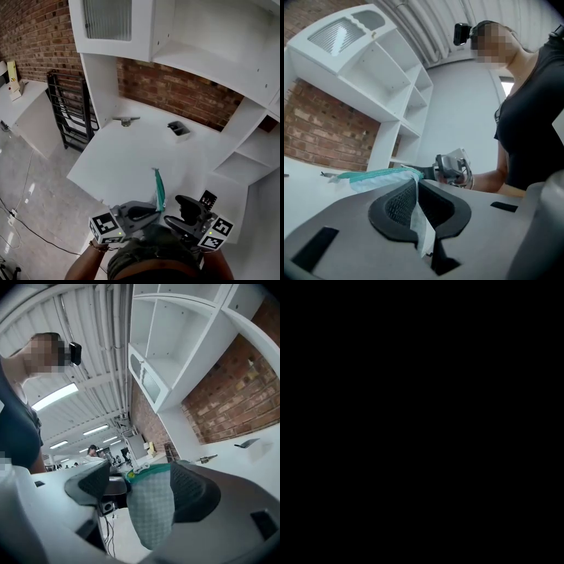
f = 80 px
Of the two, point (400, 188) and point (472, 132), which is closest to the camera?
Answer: Point (400, 188).
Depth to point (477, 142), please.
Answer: 28.4 inches.
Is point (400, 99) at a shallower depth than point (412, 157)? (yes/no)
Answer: Yes.
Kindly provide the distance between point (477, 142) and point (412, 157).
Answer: 24.4 inches.
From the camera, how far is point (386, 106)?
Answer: 24.6 inches.
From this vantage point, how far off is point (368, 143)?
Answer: 24.3 inches.
